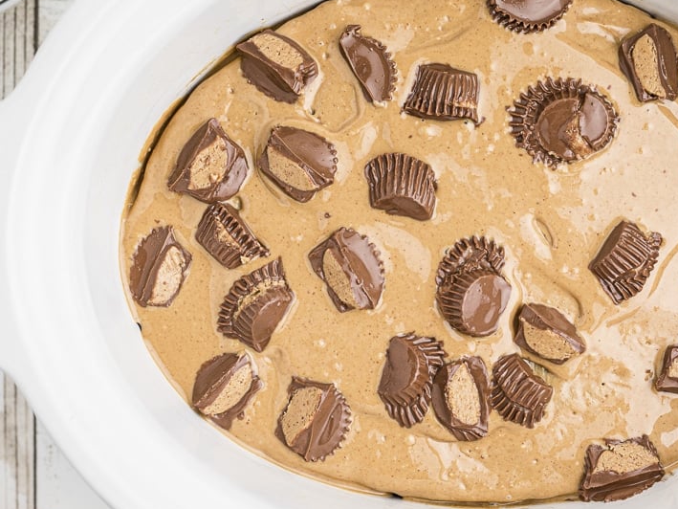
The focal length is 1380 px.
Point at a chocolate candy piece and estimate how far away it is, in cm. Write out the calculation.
Location: (562, 121)
Edge pixels: (511, 122), (617, 120)
Span in pixels = √((617 - 511)² + (122 - 120)²) = 106 px
Actual span ≈ 3.7 cm
Distance = focal length × actual span / span in pixels = 1380 × 3.7 / 106 = 48.2 cm
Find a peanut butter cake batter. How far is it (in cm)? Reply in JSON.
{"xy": [478, 243], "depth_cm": 48.5}
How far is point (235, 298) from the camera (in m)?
0.488
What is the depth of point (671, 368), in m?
0.485
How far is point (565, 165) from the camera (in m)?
0.485
